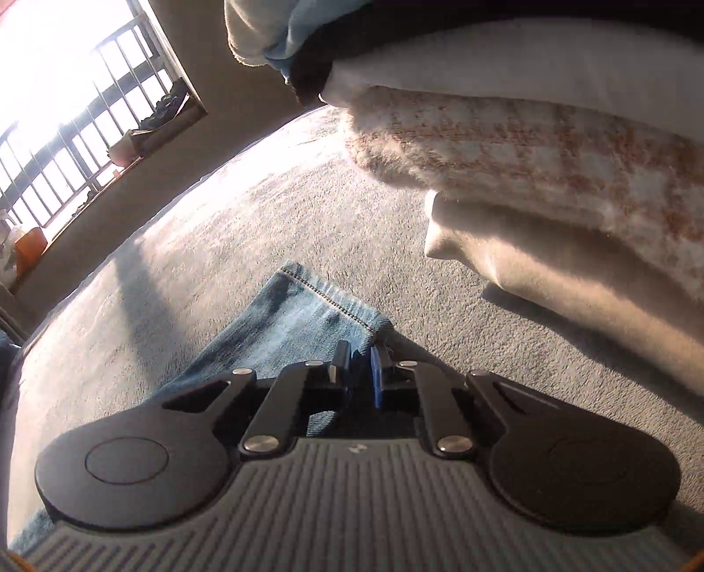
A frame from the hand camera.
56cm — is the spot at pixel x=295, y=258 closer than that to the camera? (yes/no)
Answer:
Yes
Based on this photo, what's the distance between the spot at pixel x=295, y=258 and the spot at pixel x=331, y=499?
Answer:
Approximately 247mm
